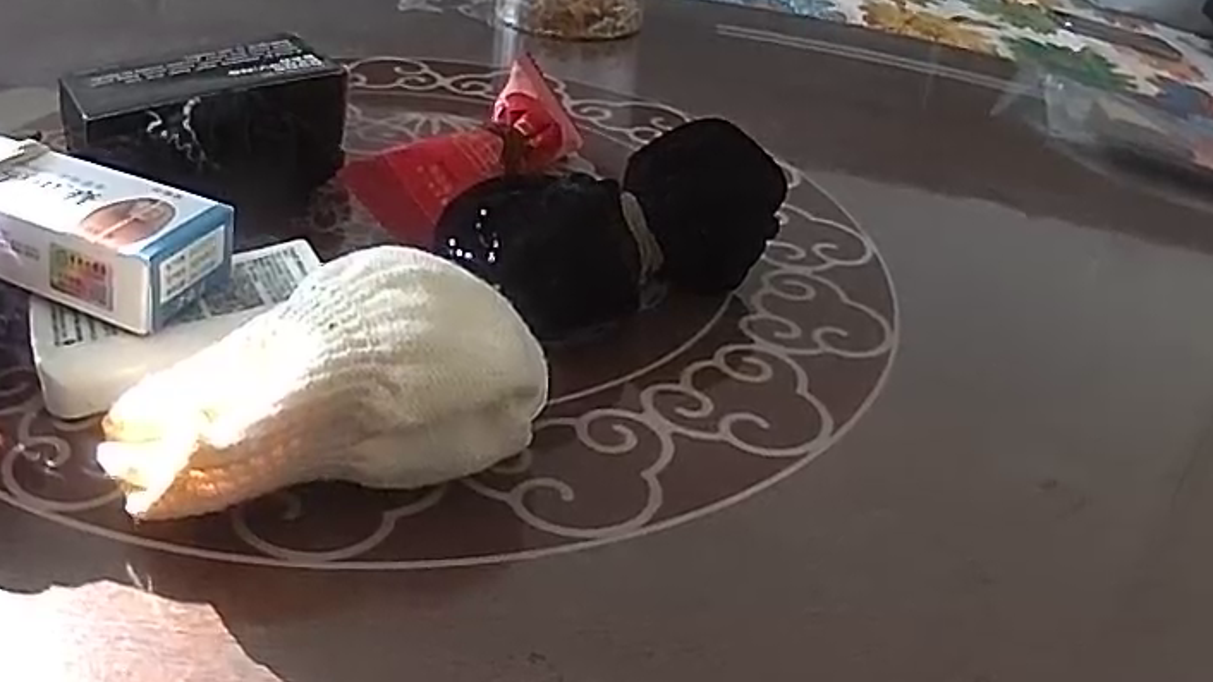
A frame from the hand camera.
- If the two vertical halves of the frame changed places, would the black box at pixel (x=241, y=127) be found to the left of the centre line?
- No
- Say someone nudges the cream knit glove straight toward the middle of the picture. Would it slide right or left?
- Right
